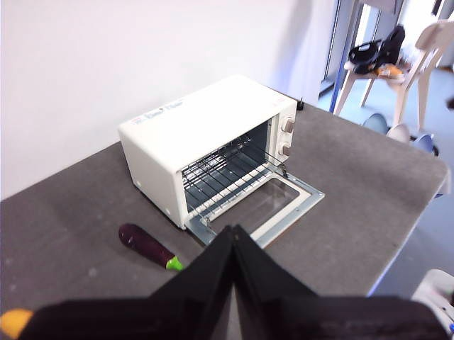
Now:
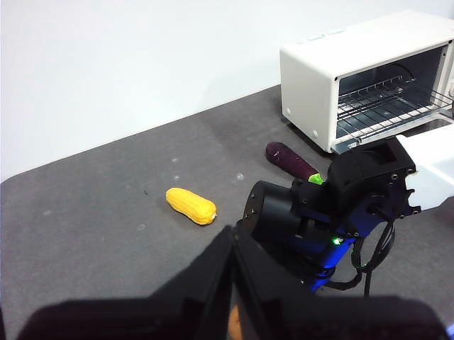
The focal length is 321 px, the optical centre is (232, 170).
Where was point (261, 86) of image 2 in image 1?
[108, 141]
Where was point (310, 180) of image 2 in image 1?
[168, 266]
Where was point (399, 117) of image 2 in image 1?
[242, 179]
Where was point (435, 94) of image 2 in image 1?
[268, 155]
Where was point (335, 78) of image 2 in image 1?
[177, 172]
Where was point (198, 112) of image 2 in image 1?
[34, 185]
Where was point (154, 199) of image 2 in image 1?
out of view
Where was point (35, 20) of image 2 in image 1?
out of view
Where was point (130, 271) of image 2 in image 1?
out of view
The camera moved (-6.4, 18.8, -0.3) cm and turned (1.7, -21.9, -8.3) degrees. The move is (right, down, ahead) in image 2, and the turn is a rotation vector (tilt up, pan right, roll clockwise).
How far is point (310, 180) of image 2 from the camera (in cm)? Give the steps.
In image 1: (168, 266)
Lens distortion: small
With the camera's turn undone = (168, 266) rotated by (-1.7, 21.9, 8.3) degrees = (278, 274)
Disparity in y = 274 - 180 = 94 px
Pixels from centre = 274 - 170 = 104 px
Depth = (focal length × move down - pixels from centre × move ahead) / disparity = (321 × 18.8 - 104 × (-0.3)) / 94 = (6034.8 - (-31.2)) / 94 = 6066 / 94 = 64.5 cm
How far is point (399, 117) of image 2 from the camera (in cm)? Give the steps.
In image 1: (242, 179)
Lens distortion: small
With the camera's turn undone = (242, 179) rotated by (-1.7, 21.9, 8.3) degrees = (370, 201)
Disparity in y = 201 - 117 = 84 px
Pixels from centre = 201 - 170 = 31 px
Depth = (focal length × move down - pixels from centre × move ahead) / disparity = (321 × 18.8 - 31 × (-0.3)) / 84 = (6034.8 - (-9.3)) / 84 = 6044.1 / 84 = 72.0 cm
